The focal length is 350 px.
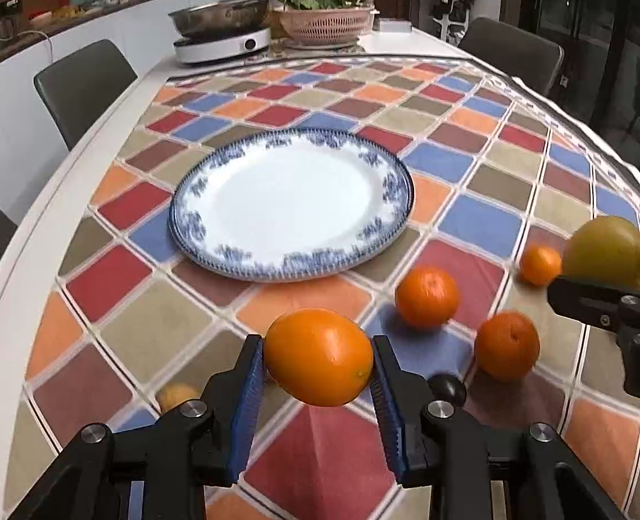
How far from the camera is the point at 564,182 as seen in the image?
12.74 inches

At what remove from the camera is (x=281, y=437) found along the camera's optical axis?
0.167m

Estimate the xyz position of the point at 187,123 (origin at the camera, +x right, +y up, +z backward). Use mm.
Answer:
(-189, 195, -443)

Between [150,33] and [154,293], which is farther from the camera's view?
[150,33]

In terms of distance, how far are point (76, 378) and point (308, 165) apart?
0.280 m

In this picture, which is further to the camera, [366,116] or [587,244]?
[366,116]

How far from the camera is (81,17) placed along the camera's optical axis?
99.7cm

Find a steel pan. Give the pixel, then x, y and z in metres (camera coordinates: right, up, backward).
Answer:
(222, 30), at (-0.222, 0.526, -0.644)

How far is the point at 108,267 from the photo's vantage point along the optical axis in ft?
0.844

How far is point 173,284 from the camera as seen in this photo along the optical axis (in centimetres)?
24.3

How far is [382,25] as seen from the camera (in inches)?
35.35

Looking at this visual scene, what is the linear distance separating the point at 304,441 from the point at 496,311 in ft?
0.499

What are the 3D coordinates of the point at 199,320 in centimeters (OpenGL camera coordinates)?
(-8.1, -4.1, -22.1)

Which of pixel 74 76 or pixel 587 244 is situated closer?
pixel 587 244

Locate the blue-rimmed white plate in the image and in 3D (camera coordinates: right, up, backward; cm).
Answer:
[293, 204], at (-2.3, 4.7, -29.5)

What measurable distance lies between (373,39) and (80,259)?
90.3 cm

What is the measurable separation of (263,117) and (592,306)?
431 mm

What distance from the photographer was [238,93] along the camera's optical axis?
0.516 meters

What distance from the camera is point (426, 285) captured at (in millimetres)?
193
